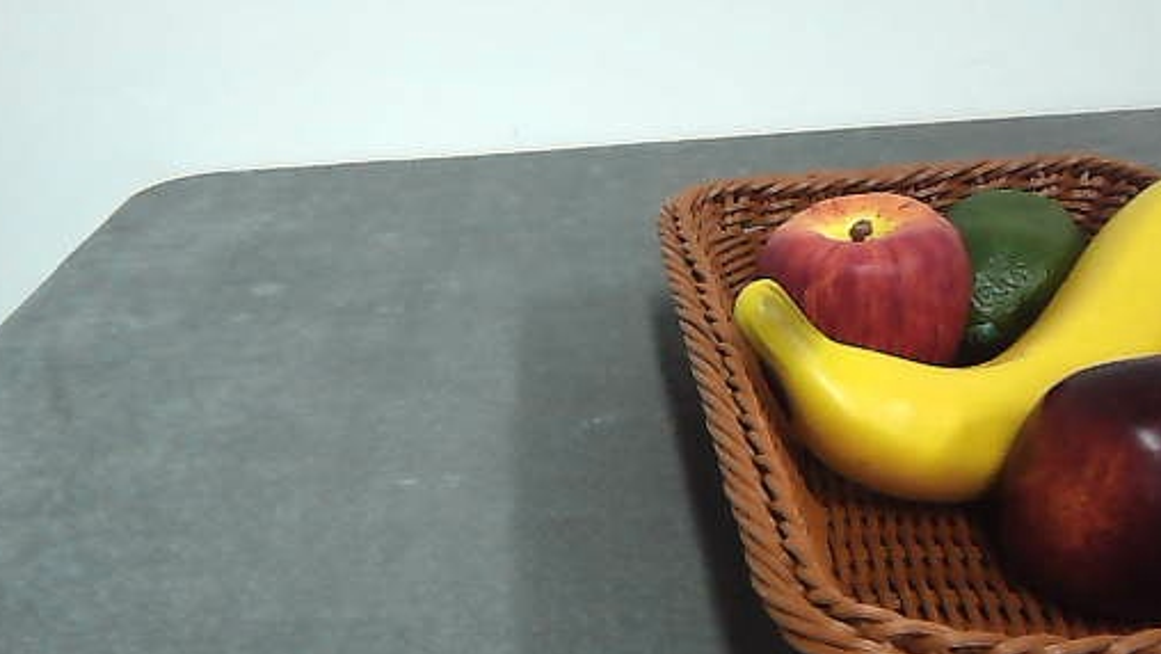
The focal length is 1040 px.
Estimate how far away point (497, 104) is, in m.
0.687
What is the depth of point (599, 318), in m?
0.475
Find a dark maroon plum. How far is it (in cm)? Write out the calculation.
Location: (1098, 485)
Edge pixels: (1083, 371), (1083, 613)
Size in pixels = 613 - 371 = 242 px
Physical size ≈ 6.2 cm
Distance from the camera = focal length * physical size / size in pixels = 1040 * 6.2 / 242 = 26.6 cm
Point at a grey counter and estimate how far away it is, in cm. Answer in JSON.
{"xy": [282, 495], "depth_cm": 37.4}
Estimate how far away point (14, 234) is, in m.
0.751
